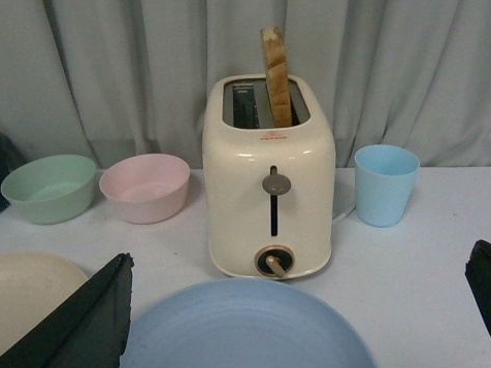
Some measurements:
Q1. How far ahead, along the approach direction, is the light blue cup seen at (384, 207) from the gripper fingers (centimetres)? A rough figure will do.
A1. 32

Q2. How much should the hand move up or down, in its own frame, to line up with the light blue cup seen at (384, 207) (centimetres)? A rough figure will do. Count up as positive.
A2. -22

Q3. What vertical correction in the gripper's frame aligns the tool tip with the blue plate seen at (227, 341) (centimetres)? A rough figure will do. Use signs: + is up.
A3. -25

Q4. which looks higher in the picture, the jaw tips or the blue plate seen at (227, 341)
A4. the jaw tips

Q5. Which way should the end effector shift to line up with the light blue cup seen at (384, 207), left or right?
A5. right

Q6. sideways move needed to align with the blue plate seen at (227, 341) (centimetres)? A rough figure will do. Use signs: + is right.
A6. -3

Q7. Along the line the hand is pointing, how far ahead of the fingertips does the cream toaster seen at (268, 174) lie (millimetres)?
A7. 230

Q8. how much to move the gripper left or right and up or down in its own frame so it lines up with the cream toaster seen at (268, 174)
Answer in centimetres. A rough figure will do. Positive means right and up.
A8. (1, -12)

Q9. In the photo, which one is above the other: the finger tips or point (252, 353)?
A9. the finger tips

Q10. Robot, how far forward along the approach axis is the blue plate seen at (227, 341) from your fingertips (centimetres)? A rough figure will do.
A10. 16

